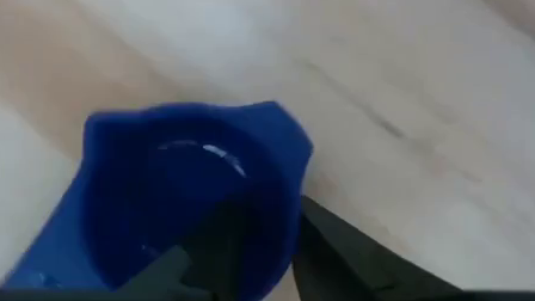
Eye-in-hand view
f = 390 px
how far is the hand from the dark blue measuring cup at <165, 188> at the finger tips 0.031 m.
